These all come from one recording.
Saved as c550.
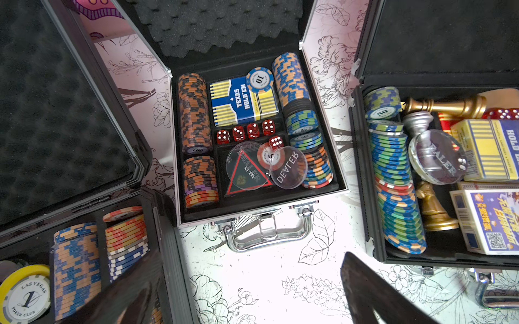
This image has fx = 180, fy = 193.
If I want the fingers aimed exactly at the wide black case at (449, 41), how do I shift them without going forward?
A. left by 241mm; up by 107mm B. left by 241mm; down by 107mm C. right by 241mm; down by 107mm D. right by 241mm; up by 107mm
D
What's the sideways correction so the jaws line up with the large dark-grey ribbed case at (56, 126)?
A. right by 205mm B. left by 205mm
B
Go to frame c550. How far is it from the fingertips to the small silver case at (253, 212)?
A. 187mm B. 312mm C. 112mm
C
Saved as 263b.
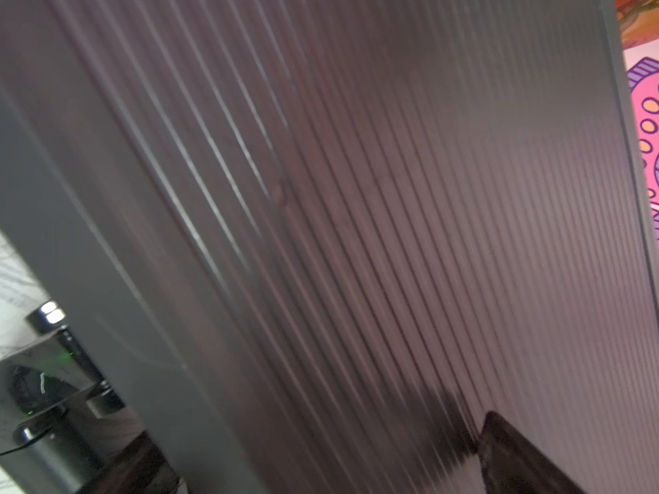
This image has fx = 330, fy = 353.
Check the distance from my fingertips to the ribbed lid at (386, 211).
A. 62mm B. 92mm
A
